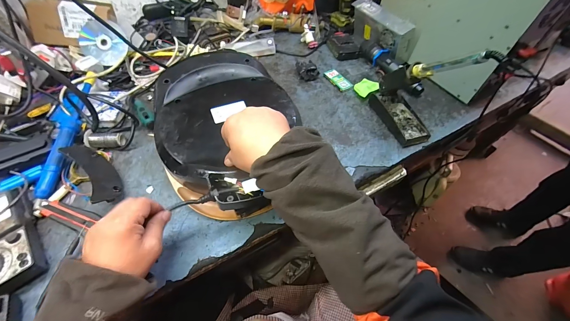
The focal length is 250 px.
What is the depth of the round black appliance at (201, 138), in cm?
48.4
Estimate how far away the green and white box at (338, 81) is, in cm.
69.8
